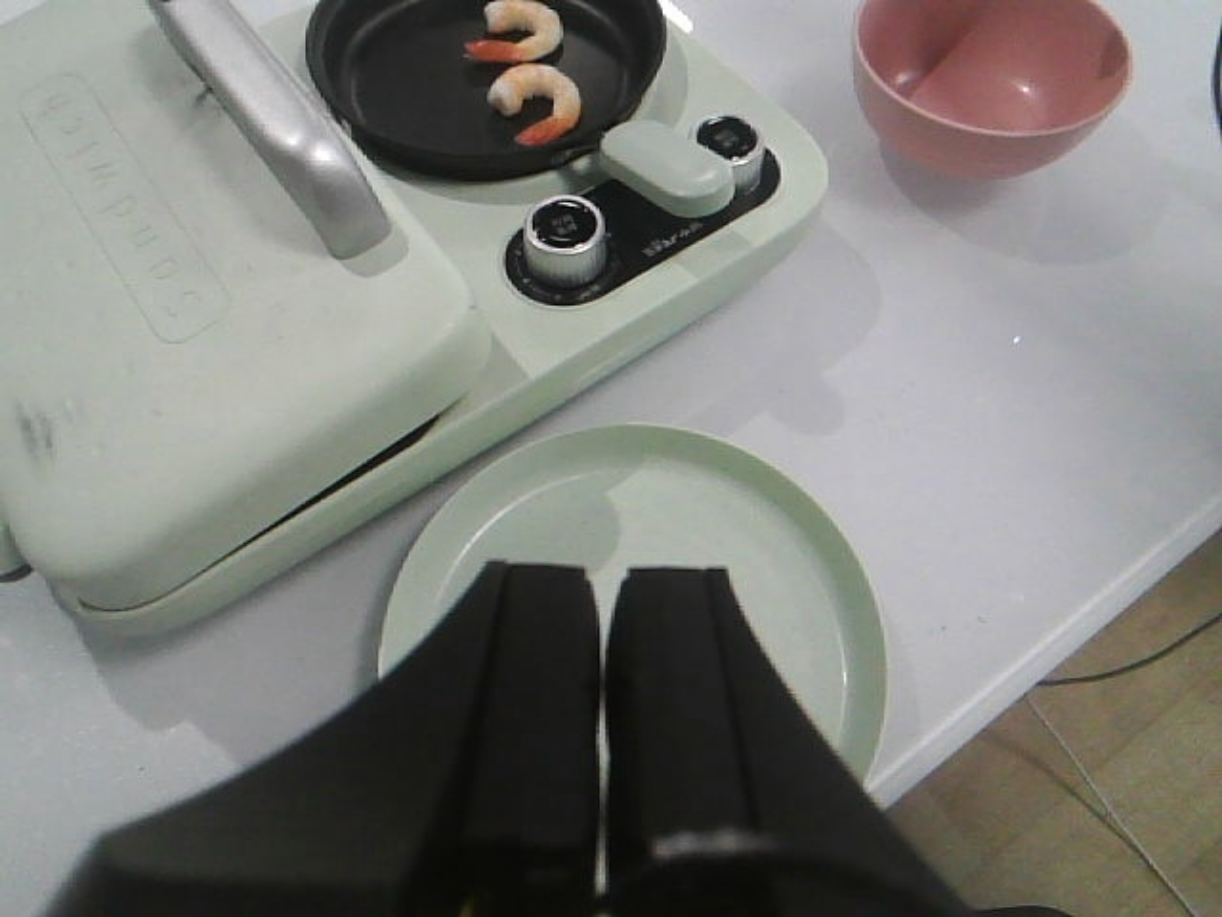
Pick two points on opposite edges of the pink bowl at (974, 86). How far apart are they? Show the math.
True size: about 12.4 cm
Edge pixels: (856, 88), (1125, 88)
Apparent size = 1125 - 856 = 269 px
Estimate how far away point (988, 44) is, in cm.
51.0
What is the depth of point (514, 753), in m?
0.076
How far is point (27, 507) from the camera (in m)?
0.292
